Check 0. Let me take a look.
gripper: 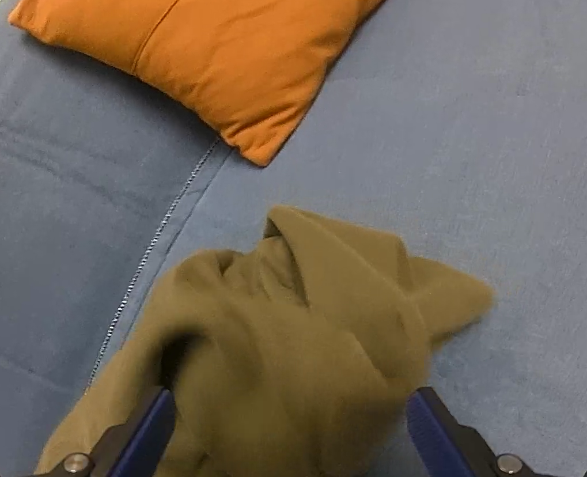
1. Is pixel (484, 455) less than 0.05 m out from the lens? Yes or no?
no
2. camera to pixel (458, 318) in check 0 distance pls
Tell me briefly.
Roughly 0.184 m.
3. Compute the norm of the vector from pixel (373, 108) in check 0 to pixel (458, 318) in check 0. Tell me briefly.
Close to 0.257 m.
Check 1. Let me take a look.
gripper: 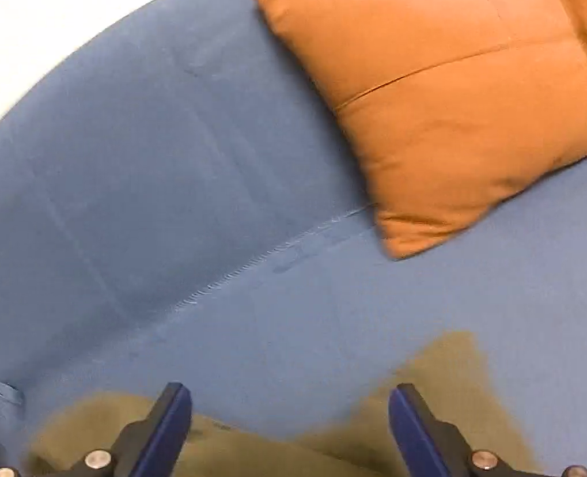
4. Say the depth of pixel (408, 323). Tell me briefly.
It's about 0.323 m away.
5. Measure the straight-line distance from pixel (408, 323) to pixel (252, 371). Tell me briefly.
Straight line: 0.167 m.
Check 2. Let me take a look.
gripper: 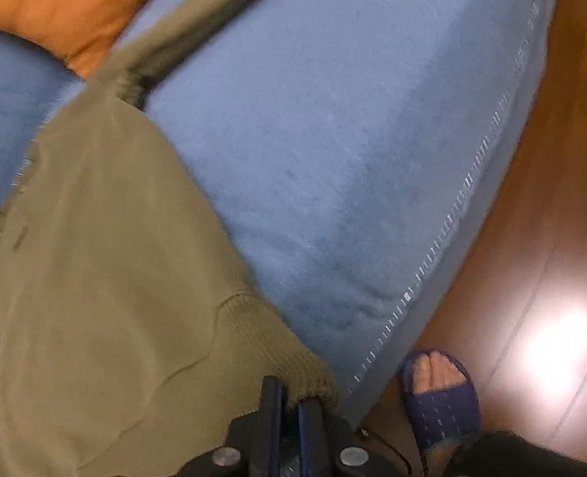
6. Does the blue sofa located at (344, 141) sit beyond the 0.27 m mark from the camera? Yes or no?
no
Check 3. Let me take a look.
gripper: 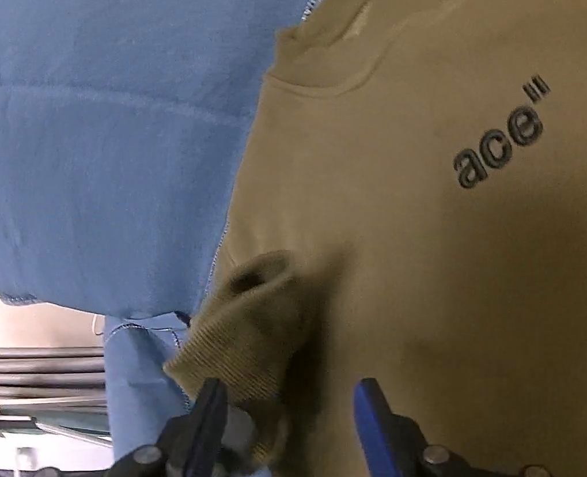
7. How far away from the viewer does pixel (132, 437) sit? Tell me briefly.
The depth is 0.438 m.
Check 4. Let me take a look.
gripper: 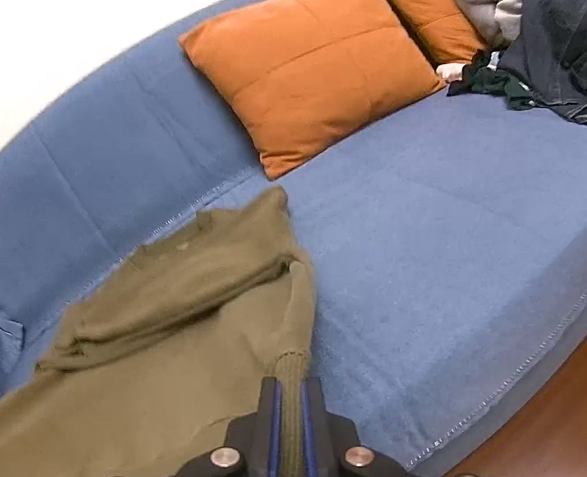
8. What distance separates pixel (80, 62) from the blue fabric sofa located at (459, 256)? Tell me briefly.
Around 0.908 m.
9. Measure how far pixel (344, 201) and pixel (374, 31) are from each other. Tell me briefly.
Roughly 0.479 m in a straight line.
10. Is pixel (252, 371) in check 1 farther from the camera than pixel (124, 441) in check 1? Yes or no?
yes
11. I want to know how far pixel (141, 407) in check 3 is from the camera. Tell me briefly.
Looks like 0.474 m.
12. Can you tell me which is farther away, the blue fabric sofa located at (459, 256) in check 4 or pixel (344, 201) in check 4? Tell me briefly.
Pixel (344, 201) in check 4 is the more distant one.
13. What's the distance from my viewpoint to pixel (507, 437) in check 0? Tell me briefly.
That's 0.158 m.
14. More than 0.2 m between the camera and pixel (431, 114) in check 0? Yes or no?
yes
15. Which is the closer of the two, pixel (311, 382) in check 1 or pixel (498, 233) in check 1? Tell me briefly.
Closer: pixel (311, 382) in check 1
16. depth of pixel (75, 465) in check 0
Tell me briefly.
Close to 0.061 m.
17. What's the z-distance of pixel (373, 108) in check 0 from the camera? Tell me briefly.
It's about 0.361 m away.
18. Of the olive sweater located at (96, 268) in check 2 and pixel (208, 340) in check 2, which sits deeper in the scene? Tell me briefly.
Looks like the olive sweater located at (96, 268) in check 2.
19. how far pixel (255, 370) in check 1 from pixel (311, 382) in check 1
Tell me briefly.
I'd say 0.067 m.
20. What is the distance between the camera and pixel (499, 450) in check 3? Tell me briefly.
That's 0.084 m.
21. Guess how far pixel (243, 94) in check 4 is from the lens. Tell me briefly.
Around 0.703 m.
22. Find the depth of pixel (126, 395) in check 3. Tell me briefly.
About 0.482 m.
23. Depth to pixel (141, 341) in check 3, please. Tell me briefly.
About 0.554 m.
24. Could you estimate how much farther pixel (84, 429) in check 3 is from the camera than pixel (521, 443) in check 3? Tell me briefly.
About 0.644 m further away.
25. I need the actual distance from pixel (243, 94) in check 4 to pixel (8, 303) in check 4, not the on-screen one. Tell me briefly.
Around 0.751 m.
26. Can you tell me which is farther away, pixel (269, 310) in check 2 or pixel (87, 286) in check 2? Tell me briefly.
Pixel (87, 286) in check 2 is the farther one.
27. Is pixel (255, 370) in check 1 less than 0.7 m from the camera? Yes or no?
yes
